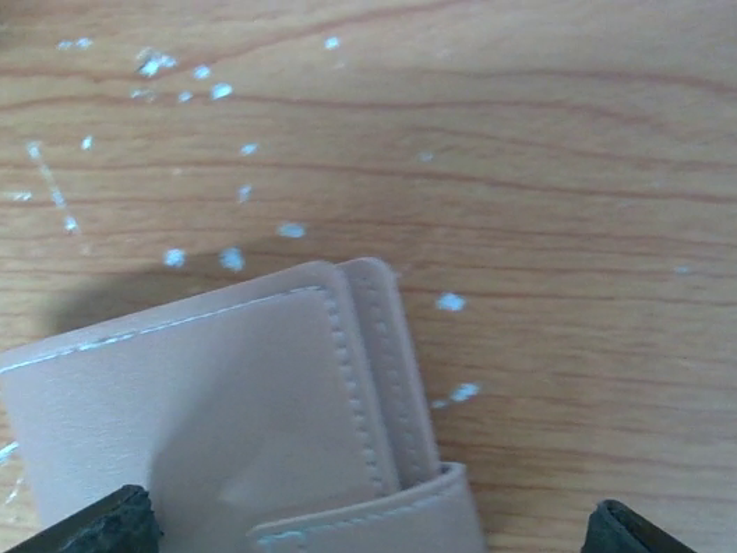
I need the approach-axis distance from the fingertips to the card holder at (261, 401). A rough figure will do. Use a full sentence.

Only counting the approach direction, the card holder at (261, 401) is forward of the fingertip plane by 1cm.

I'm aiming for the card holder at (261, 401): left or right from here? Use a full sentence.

To reach the card holder at (261, 401), the hand has to go left.

